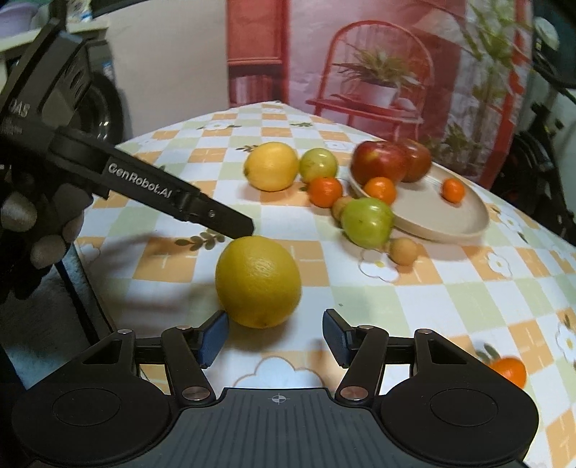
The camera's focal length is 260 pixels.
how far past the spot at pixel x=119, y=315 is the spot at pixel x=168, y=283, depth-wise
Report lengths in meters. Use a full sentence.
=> In this image, the spot at pixel x=168, y=283 is behind the spot at pixel x=119, y=315 by roughly 0.027 m.
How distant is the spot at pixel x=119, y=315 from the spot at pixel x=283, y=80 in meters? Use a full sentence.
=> From the spot at pixel x=283, y=80 to the spot at pixel x=119, y=315 it is 0.878 m.
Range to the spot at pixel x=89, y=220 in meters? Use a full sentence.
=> In camera coordinates, the spot at pixel x=89, y=220 has a depth of 0.264 m.
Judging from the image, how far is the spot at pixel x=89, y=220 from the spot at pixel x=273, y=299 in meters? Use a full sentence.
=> A straight line from the spot at pixel x=89, y=220 to the spot at pixel x=273, y=299 would be 0.265 m long.
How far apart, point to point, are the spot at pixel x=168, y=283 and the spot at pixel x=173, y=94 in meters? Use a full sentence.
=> The straight-line distance between the spot at pixel x=168, y=283 and the spot at pixel x=173, y=94 is 1.218 m.
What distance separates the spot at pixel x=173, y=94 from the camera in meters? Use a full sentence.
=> Along the camera's viewing axis, the spot at pixel x=173, y=94 is 1.056 m out.
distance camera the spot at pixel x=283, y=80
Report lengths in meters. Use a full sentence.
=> From the viewpoint of this photo, the spot at pixel x=283, y=80 is 0.776 m away.
